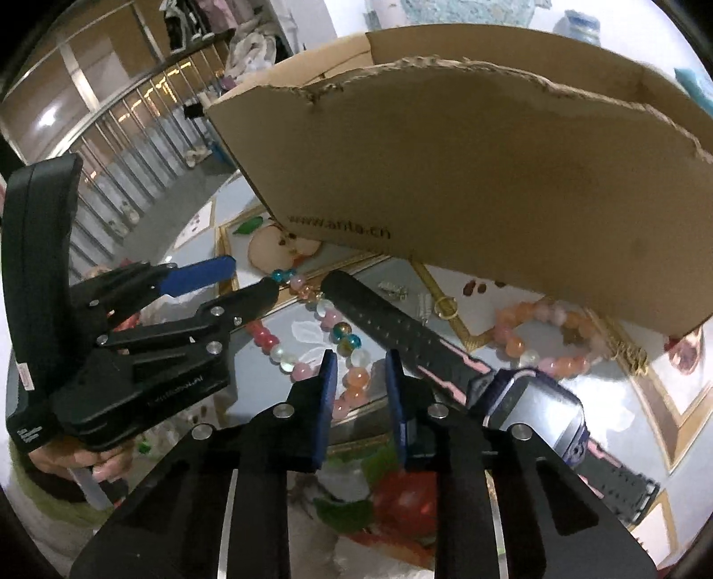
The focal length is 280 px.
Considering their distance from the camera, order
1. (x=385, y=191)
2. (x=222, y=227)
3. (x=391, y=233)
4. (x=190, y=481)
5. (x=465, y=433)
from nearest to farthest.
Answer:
(x=190, y=481) < (x=465, y=433) < (x=385, y=191) < (x=391, y=233) < (x=222, y=227)

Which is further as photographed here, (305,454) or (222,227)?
(222,227)

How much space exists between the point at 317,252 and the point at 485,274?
9.7cm

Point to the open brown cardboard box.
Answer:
[467, 177]

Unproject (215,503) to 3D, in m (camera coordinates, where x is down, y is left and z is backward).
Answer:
(0.053, 0.038, -0.046)

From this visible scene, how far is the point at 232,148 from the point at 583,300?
20.2cm

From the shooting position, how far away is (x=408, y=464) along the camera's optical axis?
2.47 inches

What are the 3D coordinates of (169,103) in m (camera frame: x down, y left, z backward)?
(-1.644, 1.689, -1.474)

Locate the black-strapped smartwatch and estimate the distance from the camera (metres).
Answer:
(526, 401), 0.090 metres

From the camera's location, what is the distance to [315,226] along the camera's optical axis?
159mm

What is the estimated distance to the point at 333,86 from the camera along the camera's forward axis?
2.99 inches

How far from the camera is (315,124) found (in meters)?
0.10

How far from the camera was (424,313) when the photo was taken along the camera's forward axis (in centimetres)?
12.4

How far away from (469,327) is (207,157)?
2.44 metres

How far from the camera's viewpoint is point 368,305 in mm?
132

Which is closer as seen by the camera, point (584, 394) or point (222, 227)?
point (584, 394)

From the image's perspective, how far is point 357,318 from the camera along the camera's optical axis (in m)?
0.13

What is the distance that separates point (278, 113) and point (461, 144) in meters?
0.08

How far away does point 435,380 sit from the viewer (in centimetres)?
10.6
